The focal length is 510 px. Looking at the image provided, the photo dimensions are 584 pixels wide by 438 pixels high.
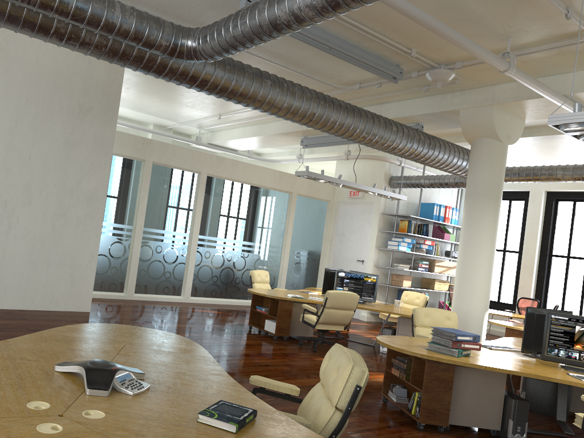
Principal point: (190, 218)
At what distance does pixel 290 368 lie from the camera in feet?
21.8

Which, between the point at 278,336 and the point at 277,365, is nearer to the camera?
the point at 277,365

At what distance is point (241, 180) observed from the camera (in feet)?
40.6

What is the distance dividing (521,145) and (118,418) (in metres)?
11.7

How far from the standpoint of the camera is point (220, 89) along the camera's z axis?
20.3ft

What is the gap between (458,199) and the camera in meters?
14.0

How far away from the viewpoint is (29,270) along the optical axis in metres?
8.18

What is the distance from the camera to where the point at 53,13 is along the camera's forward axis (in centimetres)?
456

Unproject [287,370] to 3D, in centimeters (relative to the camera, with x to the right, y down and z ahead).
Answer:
(125, 196, 654)

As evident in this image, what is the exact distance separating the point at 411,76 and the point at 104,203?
209 inches

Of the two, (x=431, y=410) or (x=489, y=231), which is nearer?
(x=431, y=410)

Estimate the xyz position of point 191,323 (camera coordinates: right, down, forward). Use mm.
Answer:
(17, 1863, 9004)

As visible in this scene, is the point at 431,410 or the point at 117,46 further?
the point at 117,46

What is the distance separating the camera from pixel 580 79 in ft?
22.1

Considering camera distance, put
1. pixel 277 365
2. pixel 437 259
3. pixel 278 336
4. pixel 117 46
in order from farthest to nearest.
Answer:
pixel 437 259, pixel 278 336, pixel 277 365, pixel 117 46

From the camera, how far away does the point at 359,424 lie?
15.8 feet

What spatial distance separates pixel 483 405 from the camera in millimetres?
4988

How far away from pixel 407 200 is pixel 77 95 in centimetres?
930

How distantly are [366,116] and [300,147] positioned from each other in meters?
6.95

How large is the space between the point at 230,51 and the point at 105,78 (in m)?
4.33

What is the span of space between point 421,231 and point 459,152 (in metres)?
4.63

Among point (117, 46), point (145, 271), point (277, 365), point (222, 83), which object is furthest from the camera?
point (145, 271)

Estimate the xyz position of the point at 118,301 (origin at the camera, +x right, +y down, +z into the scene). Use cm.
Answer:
(-150, 170, 1042)
